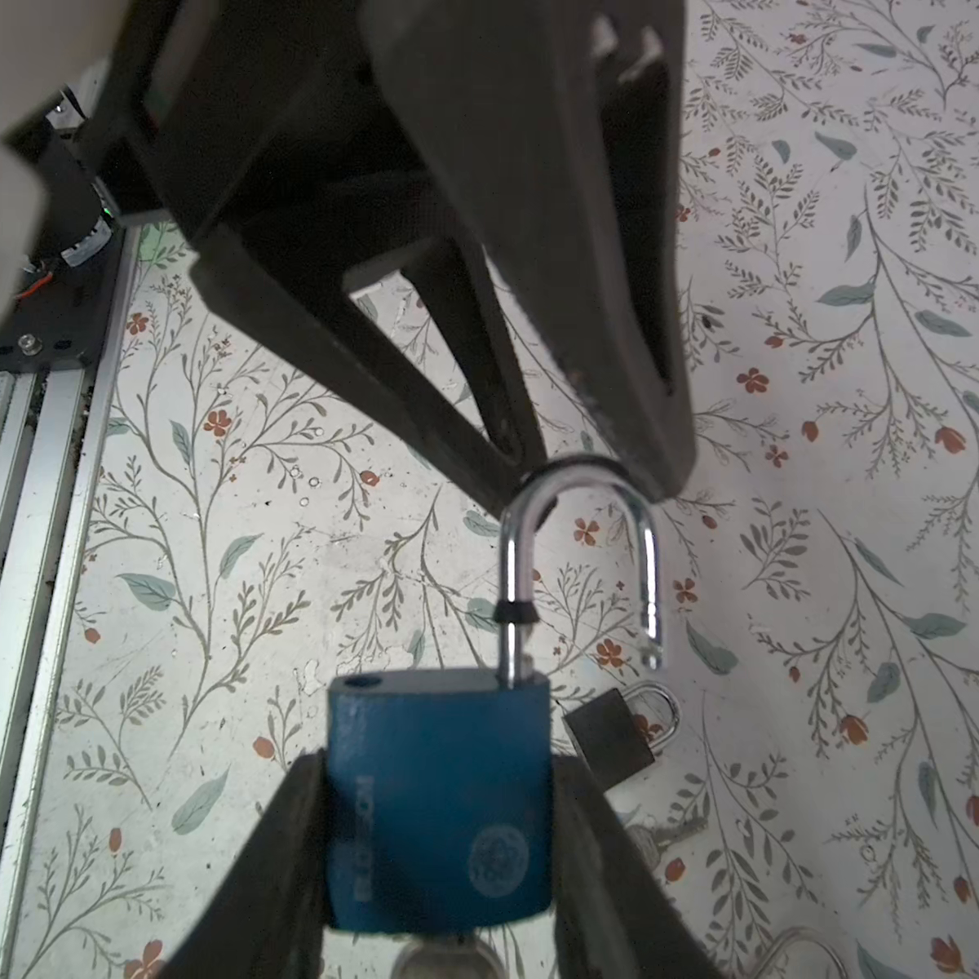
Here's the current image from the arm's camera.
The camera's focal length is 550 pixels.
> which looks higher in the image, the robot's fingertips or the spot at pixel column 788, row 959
the robot's fingertips
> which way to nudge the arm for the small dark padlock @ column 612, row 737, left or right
right
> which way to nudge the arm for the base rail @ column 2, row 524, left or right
left
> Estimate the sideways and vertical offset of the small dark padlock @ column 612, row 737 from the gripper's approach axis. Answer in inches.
3.0in right, then 4.6in down
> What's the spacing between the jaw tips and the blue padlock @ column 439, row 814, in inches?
0.4in
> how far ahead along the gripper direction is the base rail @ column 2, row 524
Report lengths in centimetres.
19.7cm
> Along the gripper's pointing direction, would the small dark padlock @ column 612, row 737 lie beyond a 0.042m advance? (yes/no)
yes
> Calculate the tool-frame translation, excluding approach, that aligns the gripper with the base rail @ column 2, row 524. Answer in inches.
9.3in left, then 2.8in down
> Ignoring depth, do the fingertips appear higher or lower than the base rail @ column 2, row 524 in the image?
lower
